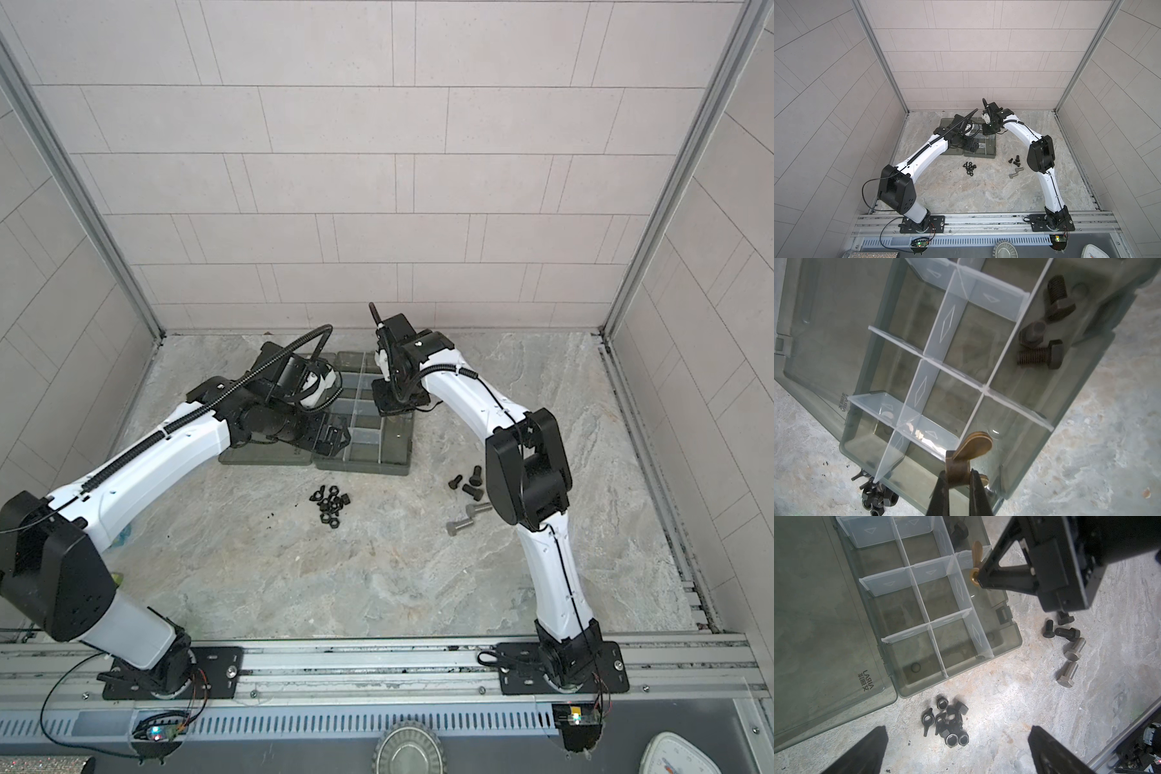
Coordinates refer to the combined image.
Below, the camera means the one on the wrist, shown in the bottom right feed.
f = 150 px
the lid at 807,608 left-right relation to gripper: Left.
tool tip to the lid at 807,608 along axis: 16 centimetres.
